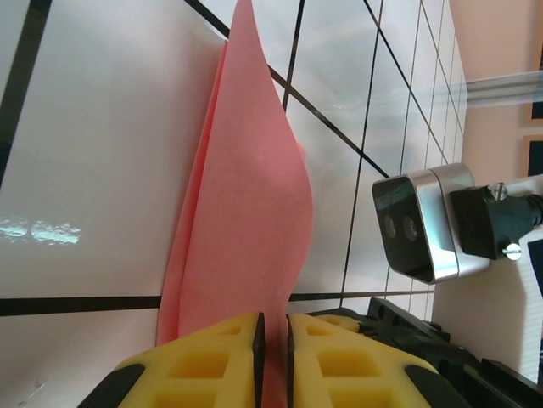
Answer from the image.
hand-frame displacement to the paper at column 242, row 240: Left by 0.011 metres, up by 0.013 metres, forward by 0.026 metres
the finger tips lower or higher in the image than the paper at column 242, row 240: Lower
